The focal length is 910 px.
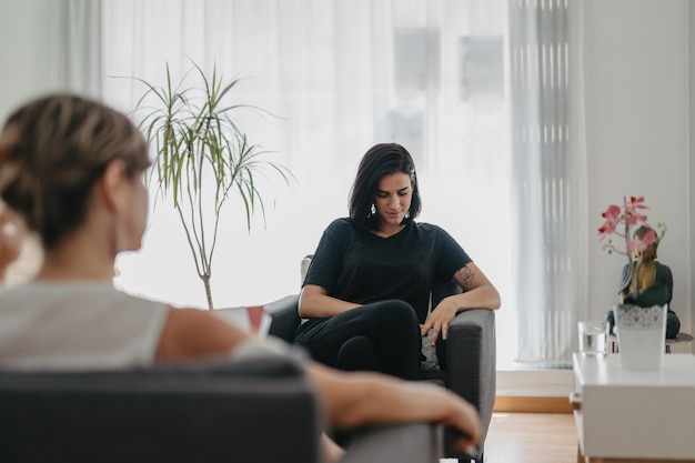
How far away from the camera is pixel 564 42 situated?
171 inches

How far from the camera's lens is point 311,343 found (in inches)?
116

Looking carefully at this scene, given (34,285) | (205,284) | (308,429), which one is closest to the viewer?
(308,429)

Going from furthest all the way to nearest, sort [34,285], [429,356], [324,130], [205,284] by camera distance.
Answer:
[324,130], [205,284], [429,356], [34,285]

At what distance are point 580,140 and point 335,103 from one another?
1.20m

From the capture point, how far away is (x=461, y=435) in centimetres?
135

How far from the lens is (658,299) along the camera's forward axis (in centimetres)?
274

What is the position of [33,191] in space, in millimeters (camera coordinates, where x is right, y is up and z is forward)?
(-370, 47, 1079)

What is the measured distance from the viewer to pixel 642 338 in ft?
9.08

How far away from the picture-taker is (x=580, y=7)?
14.3 feet

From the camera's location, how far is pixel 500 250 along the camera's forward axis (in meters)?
4.44

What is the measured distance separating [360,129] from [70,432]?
3.76m

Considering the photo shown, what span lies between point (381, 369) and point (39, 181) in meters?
1.86

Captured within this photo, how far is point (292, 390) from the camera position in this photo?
0.85m

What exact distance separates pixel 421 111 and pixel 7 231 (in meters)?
3.26

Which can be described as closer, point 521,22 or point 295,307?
point 295,307

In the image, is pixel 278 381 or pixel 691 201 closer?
pixel 278 381

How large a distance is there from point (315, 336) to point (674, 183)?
86.5 inches

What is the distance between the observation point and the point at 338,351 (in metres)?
2.93

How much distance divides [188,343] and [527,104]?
140 inches

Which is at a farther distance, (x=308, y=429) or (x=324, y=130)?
(x=324, y=130)

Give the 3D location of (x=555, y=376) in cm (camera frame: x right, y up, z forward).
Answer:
(100, -70, 439)

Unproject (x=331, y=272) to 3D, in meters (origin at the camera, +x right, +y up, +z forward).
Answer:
(-0.06, -0.15, 3.30)
